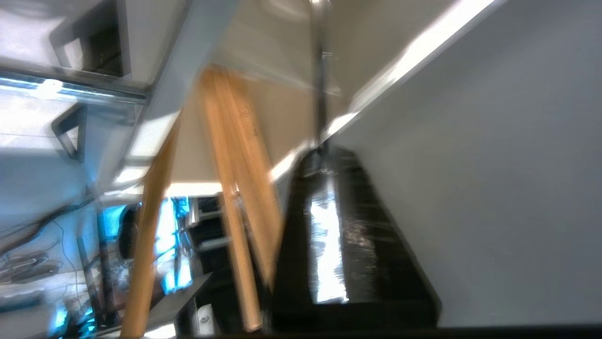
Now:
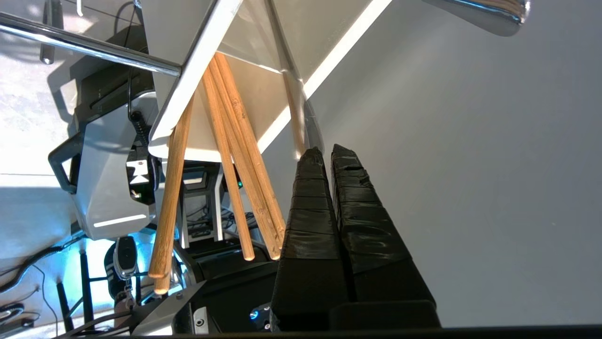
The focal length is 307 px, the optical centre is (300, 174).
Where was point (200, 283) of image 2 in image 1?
[204, 277]
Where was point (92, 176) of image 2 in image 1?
[98, 147]
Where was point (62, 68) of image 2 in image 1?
[63, 25]
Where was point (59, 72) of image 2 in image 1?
[61, 29]
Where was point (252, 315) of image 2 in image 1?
hidden
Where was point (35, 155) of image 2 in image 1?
[43, 117]
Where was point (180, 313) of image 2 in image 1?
[184, 309]
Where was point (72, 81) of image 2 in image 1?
[76, 40]
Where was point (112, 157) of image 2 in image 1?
[117, 128]
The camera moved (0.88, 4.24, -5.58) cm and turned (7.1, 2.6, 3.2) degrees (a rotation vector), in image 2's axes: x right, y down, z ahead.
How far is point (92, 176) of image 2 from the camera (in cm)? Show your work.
Same point in image 1: (98, 147)
Lens distortion: small
Corrected for the turn = (98, 147) rotated by (-7.1, -2.6, -3.2) degrees = (77, 197)
Shift in y = 197 - 176 = 21 px
Pixels from centre = 197 - 174 = 23 px
Depth = (focal length · move down - pixels from centre · move ahead) / shift = (307 · 4.24 - 23 · (-5.58)) / 21 = (1301.68 - (-128.34)) / 21 = 1430.02 / 21 = 68.1 cm
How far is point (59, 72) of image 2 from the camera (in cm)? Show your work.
Same point in image 1: (61, 29)
Lens distortion: small
Corrected for the turn = (61, 29) rotated by (-7.1, -2.6, -3.2) degrees = (43, 82)
Shift in x = 43 - 59 = -16 px
Pixels from centre = 43 - 300 = -257 px
Depth = (focal length · move right - pixels from centre · move ahead) / shift = (307 · 0.88 - (-257) · (-5.58)) / (-16) = (270.16 - 1434.06) / (-16) = -1163.9 / (-16) = 72.7 cm
